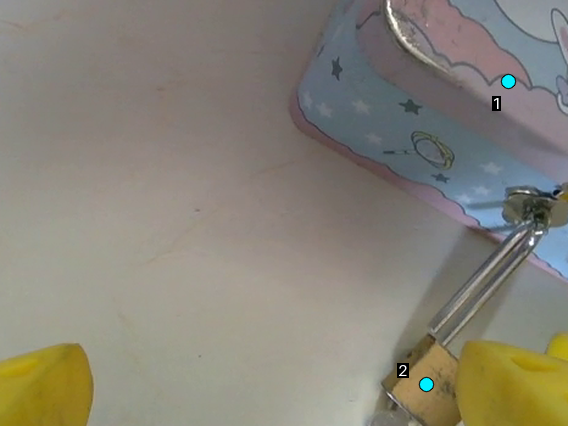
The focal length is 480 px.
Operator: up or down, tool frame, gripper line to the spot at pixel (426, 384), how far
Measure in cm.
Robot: down 6.5 cm
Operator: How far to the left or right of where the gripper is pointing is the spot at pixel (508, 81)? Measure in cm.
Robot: right 6.0 cm
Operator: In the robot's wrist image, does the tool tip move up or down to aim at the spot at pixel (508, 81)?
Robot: up
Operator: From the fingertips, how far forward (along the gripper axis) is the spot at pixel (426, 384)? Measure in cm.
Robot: 5.2 cm
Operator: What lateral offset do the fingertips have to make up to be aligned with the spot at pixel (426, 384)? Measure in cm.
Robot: right 5.5 cm
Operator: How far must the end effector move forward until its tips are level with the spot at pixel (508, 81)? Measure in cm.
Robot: 5.4 cm
